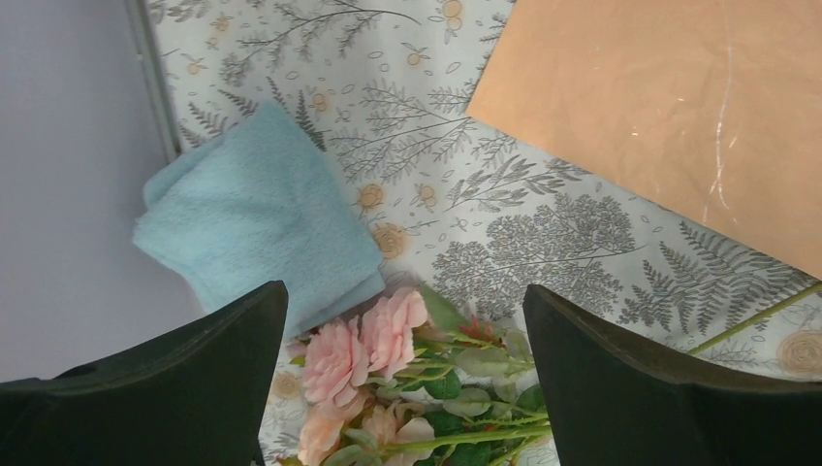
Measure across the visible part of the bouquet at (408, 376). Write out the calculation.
Physical size ~ 16.1 cm
Edge pixels: (303, 376), (521, 376)
Apparent size = 521 - 303 = 218 px
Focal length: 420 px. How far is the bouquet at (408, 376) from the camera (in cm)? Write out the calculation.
Depth = focal length * physical size / apparent size = 420 * 16.1 / 218 = 31.0 cm
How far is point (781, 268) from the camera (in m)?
0.301
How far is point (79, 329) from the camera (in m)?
0.295
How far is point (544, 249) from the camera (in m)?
0.321
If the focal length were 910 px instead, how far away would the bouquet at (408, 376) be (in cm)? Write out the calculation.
Depth = focal length * physical size / apparent size = 910 * 16.1 / 218 = 67.2 cm
